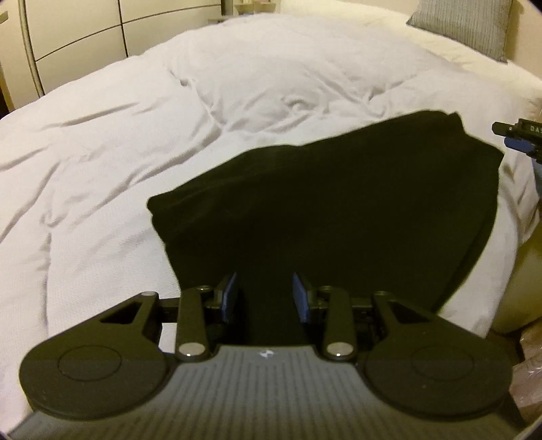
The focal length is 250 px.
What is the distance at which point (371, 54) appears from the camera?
0.496m

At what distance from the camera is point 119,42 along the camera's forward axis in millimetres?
1184

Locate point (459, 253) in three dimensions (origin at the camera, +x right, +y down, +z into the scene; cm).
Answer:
(17.9, 2.8, 18.9)

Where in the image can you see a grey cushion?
(474, 24)

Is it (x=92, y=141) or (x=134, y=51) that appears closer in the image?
(x=92, y=141)

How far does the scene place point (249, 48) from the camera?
45.8cm

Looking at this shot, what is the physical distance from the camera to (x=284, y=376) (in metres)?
0.053

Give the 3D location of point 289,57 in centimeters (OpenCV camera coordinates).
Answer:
(3.9, -33.3, 42.7)

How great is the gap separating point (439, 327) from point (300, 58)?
20.37 inches

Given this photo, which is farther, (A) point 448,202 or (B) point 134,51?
(B) point 134,51

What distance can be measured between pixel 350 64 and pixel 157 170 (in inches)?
17.79

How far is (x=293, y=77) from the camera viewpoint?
0.405m

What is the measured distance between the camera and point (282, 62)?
420 millimetres

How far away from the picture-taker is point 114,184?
30.1cm

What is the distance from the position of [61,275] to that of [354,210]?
0.301m

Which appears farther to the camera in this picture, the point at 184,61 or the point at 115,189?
the point at 184,61

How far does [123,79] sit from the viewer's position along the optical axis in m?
0.554

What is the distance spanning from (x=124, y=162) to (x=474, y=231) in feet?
1.517
